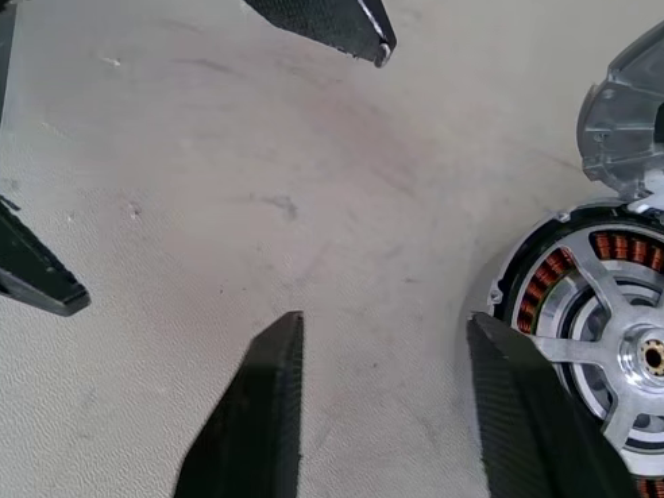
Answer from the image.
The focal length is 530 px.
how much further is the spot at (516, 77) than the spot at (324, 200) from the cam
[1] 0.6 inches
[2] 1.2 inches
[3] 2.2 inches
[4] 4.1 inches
2
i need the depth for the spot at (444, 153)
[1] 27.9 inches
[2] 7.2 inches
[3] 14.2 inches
2
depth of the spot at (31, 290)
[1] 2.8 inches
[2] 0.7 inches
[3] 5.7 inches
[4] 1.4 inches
1
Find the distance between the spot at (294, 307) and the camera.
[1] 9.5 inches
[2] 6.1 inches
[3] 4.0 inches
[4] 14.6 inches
2
